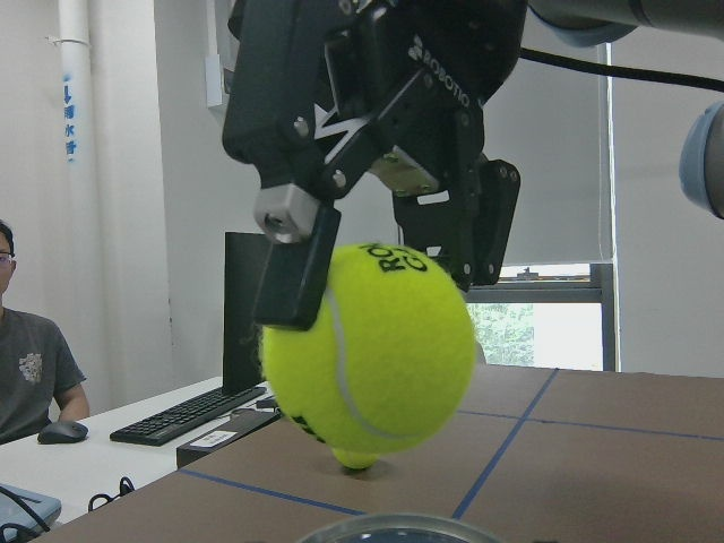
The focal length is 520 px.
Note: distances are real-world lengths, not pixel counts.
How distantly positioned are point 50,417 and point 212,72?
5.490ft

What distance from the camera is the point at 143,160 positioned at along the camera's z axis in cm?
231.5

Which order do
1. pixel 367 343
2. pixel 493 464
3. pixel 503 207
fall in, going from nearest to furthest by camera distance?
1. pixel 367 343
2. pixel 503 207
3. pixel 493 464

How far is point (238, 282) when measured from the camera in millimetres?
1015

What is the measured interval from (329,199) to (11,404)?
5.678ft

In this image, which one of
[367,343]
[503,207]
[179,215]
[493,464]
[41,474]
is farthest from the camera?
[179,215]

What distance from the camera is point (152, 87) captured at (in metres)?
2.273

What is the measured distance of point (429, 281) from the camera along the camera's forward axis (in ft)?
0.542

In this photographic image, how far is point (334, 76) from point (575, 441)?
760 mm

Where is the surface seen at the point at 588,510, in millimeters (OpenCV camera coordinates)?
(253, 264, 584)

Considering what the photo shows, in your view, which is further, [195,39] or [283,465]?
[195,39]

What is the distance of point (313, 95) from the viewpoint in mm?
158

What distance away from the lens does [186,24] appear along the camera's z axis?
242.2cm

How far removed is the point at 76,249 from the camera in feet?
7.932

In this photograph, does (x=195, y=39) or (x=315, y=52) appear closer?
(x=315, y=52)

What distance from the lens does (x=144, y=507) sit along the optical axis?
2.089 ft

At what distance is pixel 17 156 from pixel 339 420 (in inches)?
108.67

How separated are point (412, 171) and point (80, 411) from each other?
1825 millimetres

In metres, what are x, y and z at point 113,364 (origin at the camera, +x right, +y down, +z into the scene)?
(-1.166, 0.428, 2.462)

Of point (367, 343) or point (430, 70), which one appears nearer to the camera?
point (367, 343)

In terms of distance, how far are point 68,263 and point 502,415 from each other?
227.1cm

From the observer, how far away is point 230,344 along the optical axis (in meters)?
1.003

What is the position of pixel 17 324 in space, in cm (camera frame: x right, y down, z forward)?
(-107.1, 15.7, 162.6)
